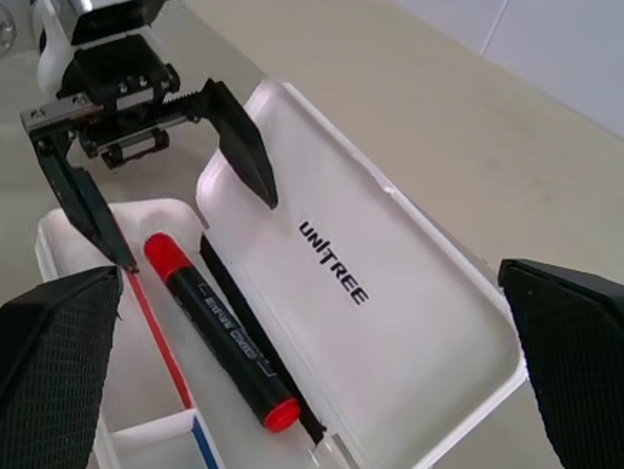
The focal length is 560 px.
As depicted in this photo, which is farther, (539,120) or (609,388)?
(539,120)

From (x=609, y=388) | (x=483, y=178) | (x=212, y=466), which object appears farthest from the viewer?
(x=483, y=178)

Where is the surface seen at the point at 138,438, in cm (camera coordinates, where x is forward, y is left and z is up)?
(22.0, 7.0, -8.2)

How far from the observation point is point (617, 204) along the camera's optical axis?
566mm

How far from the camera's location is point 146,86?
10.88 inches

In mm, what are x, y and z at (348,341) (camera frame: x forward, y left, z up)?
(265, -17, -50)

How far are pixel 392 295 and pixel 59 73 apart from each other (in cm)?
19.1

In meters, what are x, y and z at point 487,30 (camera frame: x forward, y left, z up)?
(0.845, -0.256, 0.299)

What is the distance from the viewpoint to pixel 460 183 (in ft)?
1.693

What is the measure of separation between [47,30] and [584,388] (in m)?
0.265

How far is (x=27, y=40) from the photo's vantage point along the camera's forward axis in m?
0.306

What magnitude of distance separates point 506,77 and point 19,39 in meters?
0.667

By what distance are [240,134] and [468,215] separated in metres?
0.244

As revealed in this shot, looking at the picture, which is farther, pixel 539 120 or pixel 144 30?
pixel 539 120

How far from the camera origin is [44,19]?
252 mm

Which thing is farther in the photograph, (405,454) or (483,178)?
(483,178)

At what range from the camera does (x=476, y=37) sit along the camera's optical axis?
861 mm

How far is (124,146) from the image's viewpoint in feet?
1.018

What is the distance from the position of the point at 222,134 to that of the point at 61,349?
24.7 cm

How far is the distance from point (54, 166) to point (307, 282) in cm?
13.4

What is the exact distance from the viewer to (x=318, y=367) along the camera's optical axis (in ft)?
0.893

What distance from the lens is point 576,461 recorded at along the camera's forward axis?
81 millimetres

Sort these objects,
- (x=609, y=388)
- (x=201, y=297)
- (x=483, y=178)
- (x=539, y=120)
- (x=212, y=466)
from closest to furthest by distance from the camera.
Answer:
(x=609, y=388), (x=212, y=466), (x=201, y=297), (x=483, y=178), (x=539, y=120)
